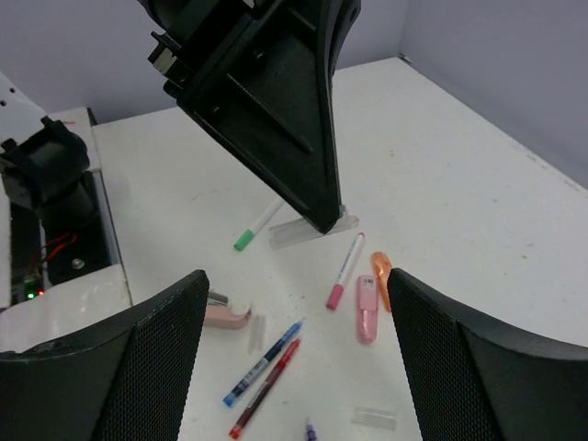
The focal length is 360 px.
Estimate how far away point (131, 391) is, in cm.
8.2
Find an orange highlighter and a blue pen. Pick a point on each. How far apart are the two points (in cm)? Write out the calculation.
Orange highlighter: at (380, 262), depth: about 46.6 cm
Blue pen: at (255, 371), depth: about 37.4 cm
Offset in the image plane: about 18.2 cm
Depth offset = 46.6 - 37.4 = 9.2 cm
Total distance = sqrt(offset in the image plane^2 + depth offset^2) = sqrt(18.2^2 + 9.2^2) = 20.4 cm
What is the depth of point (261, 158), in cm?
16.0
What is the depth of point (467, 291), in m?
0.454
